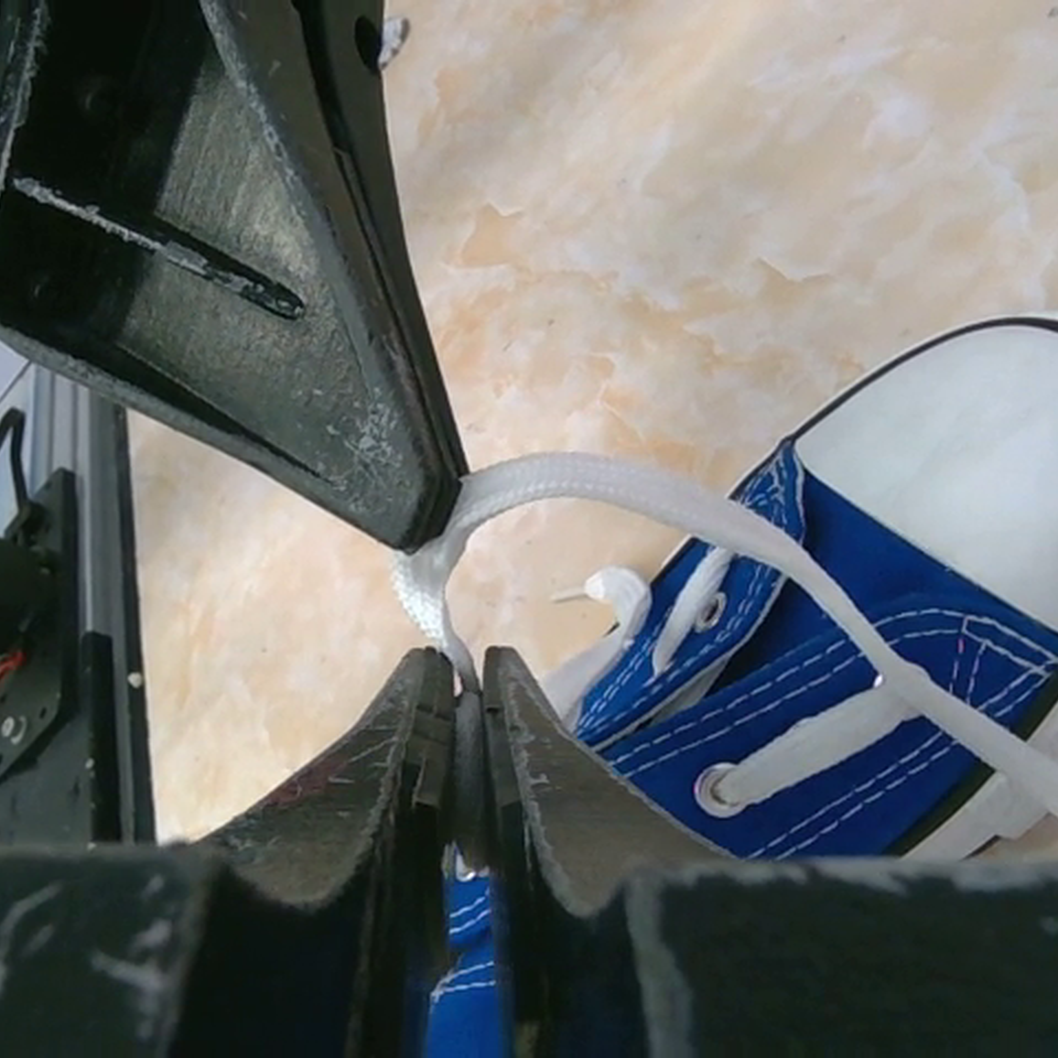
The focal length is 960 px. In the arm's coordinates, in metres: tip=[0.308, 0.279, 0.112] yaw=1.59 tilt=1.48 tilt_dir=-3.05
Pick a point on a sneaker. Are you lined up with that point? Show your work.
Sneaker: pixel (999, 490)
Going straight down, the gripper lands at: (755, 817)
Offset right in the picture ~ 0.074 m
Offset up in the picture ~ 0.031 m
Picture right, in the arm's axes = (cos(yaw), sin(yaw)) = (cos(1.59), sin(1.59)) = (-0.019, 1.000)
Picture up, in the arm's axes = (-sin(yaw), cos(yaw)) = (-1.000, -0.019)
Move = offset right * picture right + offset up * picture up = 0.074 * (-0.019, 1.000) + 0.031 * (-1.000, -0.019) = (-0.032, 0.073) m
Goal = tip + move = (0.308, 0.279) + (-0.032, 0.073) = (0.276, 0.352) m
Distance to move = sqrt((-0.032)**2 + 0.073**2) = 0.080 m
Lined up (within 0.02 m)? 0.080 >= 0.02, so no
